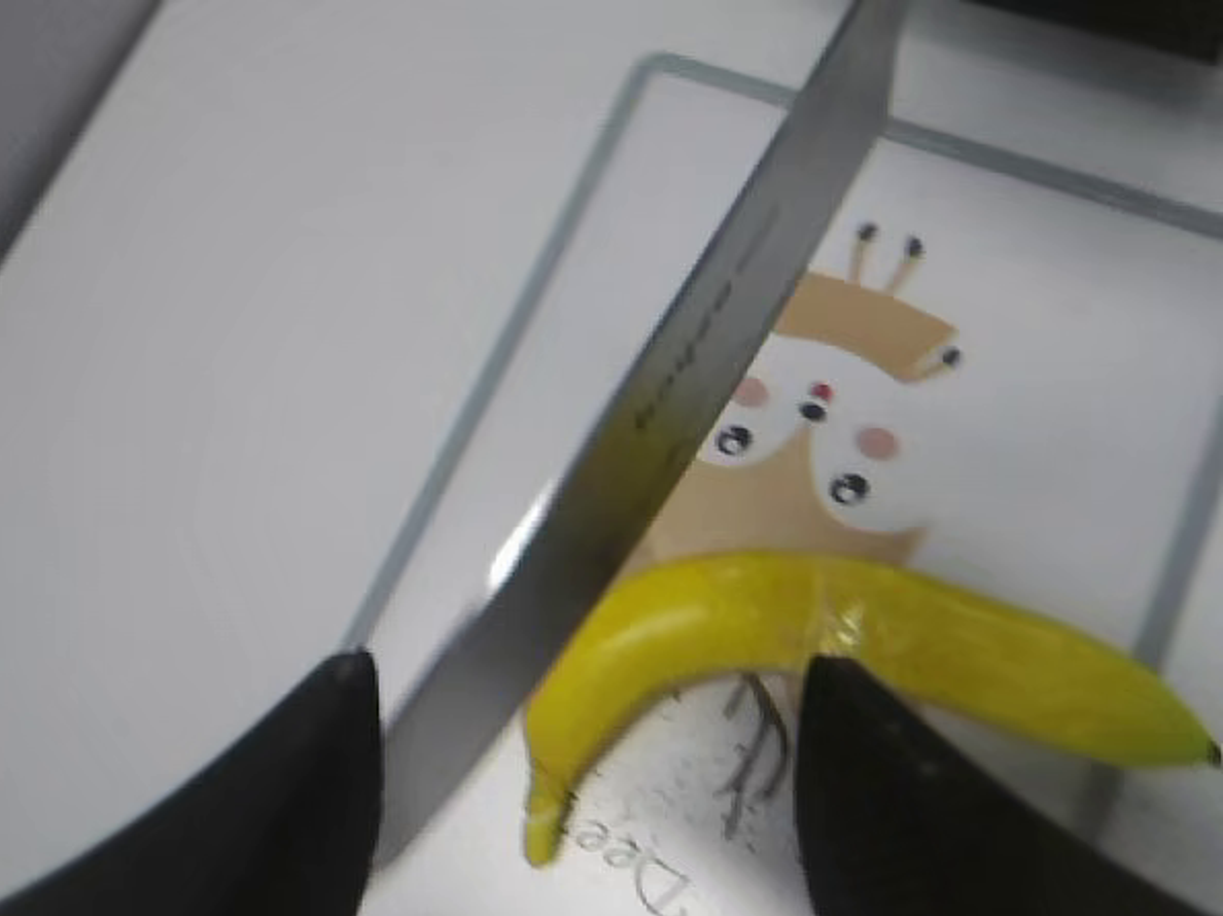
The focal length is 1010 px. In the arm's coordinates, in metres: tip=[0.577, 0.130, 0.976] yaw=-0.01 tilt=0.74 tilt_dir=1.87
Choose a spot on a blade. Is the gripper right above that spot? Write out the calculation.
Blade: at (666, 392)
Spot straight below the gripper: (759, 795)
Offset right in the picture ≈ -0.023 m
Offset up in the picture ≈ 0.132 m
Picture right, in the arm's axes = (cos(yaw), sin(yaw)) = (cos(-0.01), sin(-0.01)) = (1.000, -0.010)
Picture up, in the arm's axes = (-sin(yaw), cos(yaw)) = (0.010, 1.000)
Move = offset right × picture right + offset up × picture up = -0.023 × (1.000, -0.010) + 0.132 × (0.010, 1.000) = (-0.022, 0.132) m
Goal = tip + move = (0.577, 0.130) + (-0.022, 0.132) = (0.555, 0.262) m
Length of the move = √((-0.022)² + 0.132²) = 0.134 m
Lined up (within 0.02 m)? 0.134 ≥ 0.02, so no
